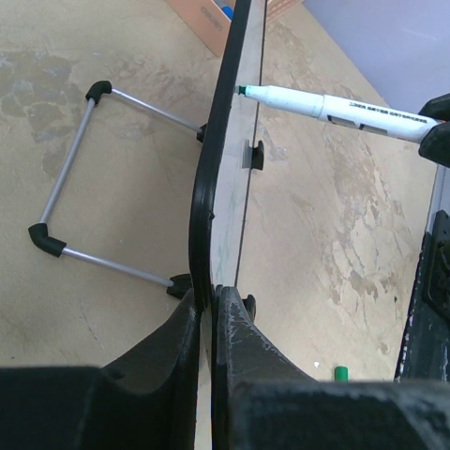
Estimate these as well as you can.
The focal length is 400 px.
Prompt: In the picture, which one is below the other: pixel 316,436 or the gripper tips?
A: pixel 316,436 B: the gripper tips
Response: A: pixel 316,436

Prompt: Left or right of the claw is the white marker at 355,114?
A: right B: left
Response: A: right

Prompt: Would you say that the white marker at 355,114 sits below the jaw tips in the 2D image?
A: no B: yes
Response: A: no

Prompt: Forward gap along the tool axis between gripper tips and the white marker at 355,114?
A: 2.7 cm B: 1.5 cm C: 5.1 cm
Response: C: 5.1 cm

